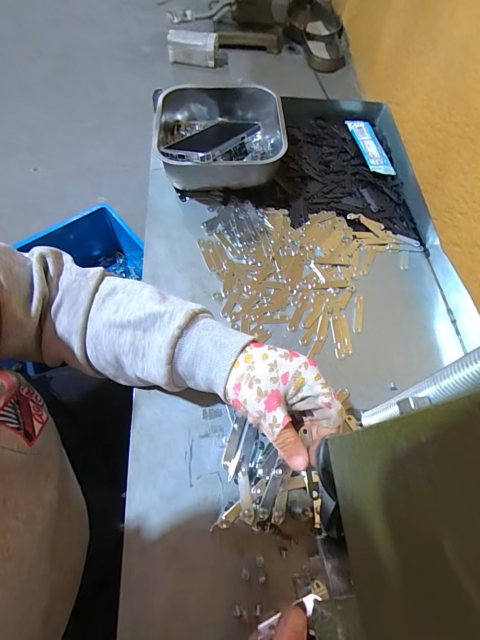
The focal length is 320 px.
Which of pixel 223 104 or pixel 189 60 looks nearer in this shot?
pixel 223 104

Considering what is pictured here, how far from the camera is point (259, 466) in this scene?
0.311m

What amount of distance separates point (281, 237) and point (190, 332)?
0.761 ft

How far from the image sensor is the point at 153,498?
0.300 m

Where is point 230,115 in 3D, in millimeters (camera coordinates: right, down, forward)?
(-16, -330, 522)

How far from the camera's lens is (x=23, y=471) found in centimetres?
26.9

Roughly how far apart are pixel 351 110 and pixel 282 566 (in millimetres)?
659

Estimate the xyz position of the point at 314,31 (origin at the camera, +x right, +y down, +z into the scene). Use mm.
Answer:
(467, -1801, 2021)

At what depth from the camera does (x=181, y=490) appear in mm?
305

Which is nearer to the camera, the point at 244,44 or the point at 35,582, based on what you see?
the point at 35,582

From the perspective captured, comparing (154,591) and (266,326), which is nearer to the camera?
(154,591)

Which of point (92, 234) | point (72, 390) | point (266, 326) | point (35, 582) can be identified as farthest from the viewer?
point (92, 234)

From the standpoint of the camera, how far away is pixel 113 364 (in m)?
0.306

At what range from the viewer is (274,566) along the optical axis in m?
0.287

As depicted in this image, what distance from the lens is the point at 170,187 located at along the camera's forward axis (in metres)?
0.471

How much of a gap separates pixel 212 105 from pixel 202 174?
0.533ft

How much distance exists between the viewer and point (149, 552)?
0.280 meters

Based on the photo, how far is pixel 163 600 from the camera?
0.268 metres

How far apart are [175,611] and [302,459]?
165 mm

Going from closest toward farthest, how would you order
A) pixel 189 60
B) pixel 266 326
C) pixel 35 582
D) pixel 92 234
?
pixel 35 582 < pixel 266 326 < pixel 92 234 < pixel 189 60

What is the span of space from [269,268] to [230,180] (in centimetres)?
13.9

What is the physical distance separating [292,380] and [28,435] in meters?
0.231

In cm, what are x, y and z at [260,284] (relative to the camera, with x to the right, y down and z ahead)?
(2.6, -4.5, 41.4)
